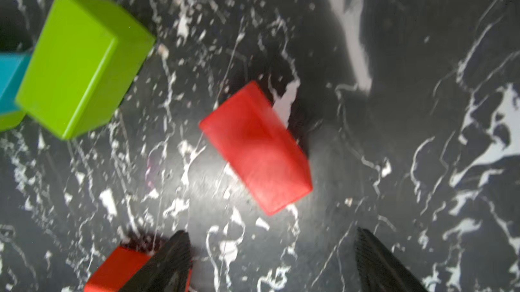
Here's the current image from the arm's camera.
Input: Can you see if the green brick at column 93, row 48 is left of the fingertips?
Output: yes
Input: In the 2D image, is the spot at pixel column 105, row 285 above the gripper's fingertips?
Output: no
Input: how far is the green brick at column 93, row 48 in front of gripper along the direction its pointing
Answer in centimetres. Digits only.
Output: 3.4
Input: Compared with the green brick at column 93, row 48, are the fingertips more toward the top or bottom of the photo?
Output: bottom
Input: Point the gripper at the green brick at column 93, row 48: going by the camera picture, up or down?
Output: up
